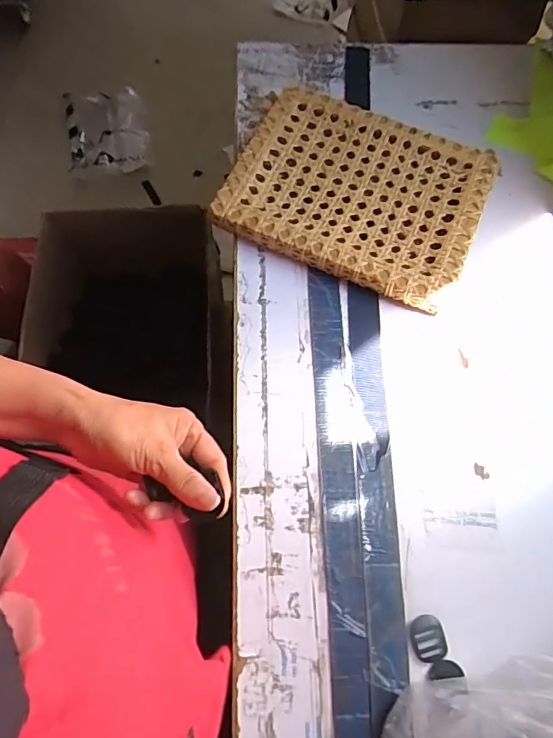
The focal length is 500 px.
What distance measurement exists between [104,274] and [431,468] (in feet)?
2.82

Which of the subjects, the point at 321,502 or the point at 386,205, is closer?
the point at 321,502

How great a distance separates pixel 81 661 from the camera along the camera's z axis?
22.8 cm

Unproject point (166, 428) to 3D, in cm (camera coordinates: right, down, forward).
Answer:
(-8.2, 4.5, 37.1)

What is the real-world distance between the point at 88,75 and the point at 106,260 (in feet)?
2.91

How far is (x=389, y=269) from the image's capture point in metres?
0.59

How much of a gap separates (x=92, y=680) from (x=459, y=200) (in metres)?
0.63

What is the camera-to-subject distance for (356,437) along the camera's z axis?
1.766 ft

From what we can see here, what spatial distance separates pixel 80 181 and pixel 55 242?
0.70m

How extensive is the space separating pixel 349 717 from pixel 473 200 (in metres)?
0.59

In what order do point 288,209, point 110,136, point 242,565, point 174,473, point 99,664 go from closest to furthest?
point 99,664
point 174,473
point 242,565
point 288,209
point 110,136

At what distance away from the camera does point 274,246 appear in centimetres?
61.6

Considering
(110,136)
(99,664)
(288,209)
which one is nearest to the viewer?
(99,664)

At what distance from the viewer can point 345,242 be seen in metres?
0.61

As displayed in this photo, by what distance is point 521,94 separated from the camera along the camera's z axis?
0.74 m

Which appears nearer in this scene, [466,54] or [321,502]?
[321,502]

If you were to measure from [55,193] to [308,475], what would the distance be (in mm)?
1621

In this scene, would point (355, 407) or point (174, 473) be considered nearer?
point (174, 473)

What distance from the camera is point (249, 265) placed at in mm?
624

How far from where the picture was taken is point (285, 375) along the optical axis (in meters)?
0.57

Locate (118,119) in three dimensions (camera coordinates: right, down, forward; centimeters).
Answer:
(-50.3, -79.3, 158.0)

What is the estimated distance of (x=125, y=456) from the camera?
35.0 centimetres

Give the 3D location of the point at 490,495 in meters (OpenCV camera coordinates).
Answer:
(0.227, 0.134, 0.526)
